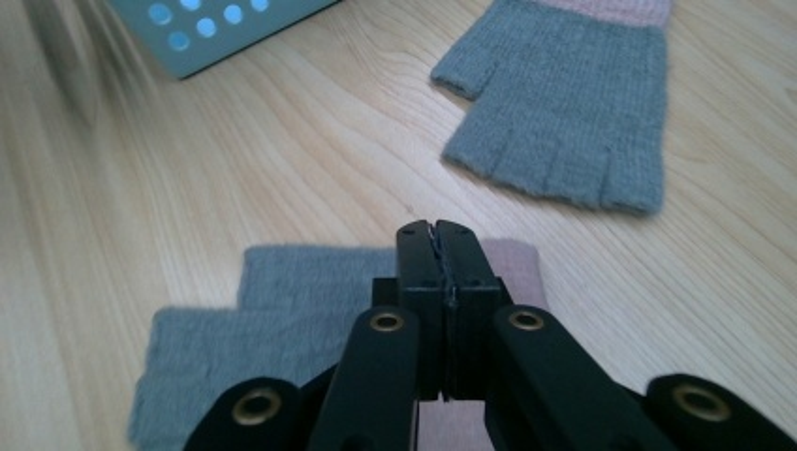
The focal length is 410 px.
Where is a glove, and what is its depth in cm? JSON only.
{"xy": [557, 61], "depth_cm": 19.6}
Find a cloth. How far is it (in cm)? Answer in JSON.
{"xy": [277, 337], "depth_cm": 15.4}
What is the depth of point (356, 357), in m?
0.061
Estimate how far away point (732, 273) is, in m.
0.160
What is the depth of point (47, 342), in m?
0.166
